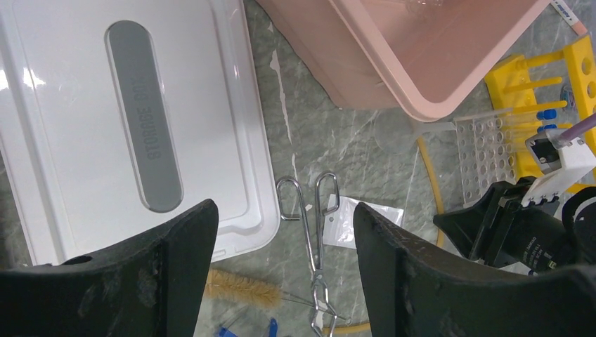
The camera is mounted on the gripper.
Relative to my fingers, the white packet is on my right.
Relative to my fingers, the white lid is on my left.
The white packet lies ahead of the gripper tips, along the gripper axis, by 92 millimetres.
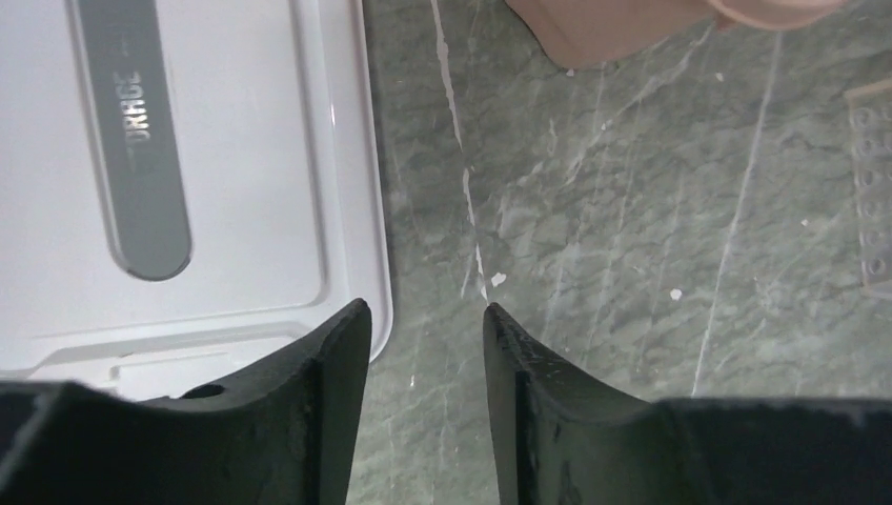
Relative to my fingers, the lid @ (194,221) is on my left.
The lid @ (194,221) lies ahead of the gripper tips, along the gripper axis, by 66 millimetres.
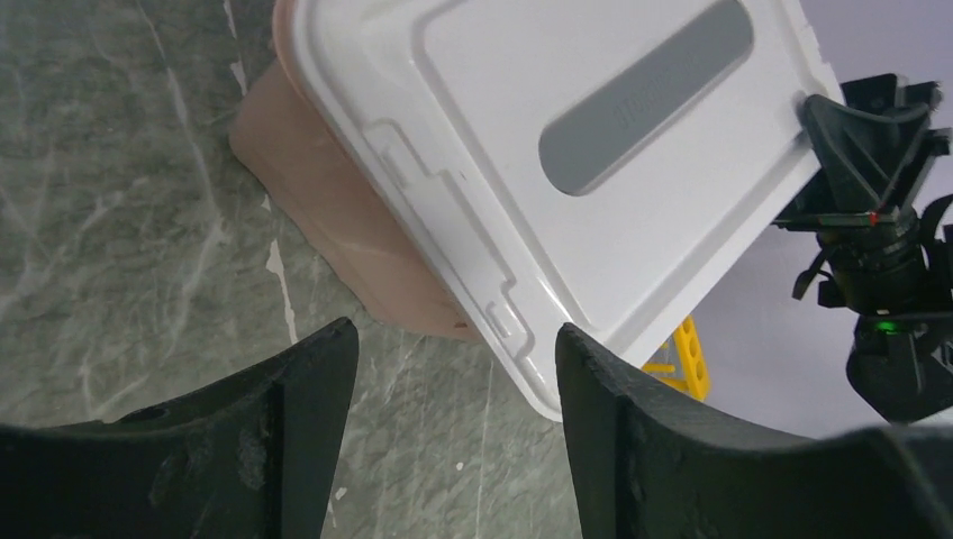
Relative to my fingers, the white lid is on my right.
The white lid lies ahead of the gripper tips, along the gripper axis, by 125 millimetres.
